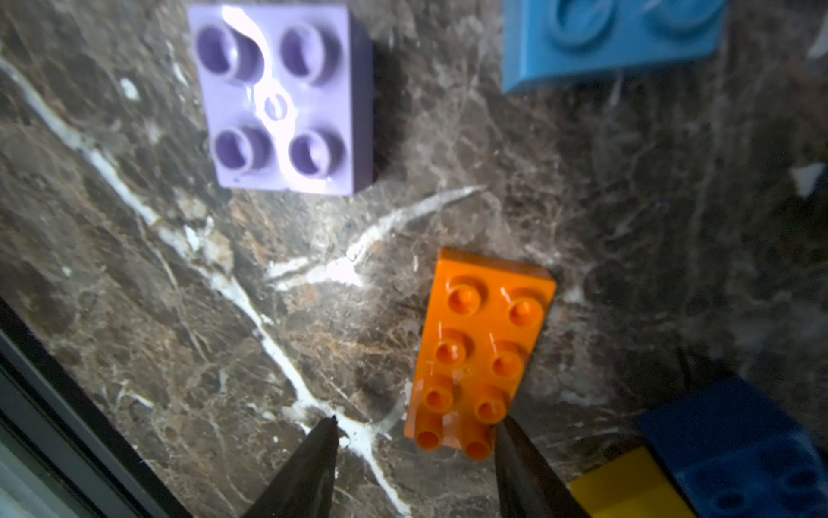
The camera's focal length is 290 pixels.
The horizontal direction the lilac brick seen at (282, 99) must move in the image to reach the small orange plate seen at (481, 354) is right.
With the small orange plate seen at (481, 354) as reference, camera depth of the lilac brick seen at (282, 99): closer.
The lilac brick seen at (282, 99) is the target; the vertical direction the small orange plate seen at (481, 354) needs to travel in the image is up.
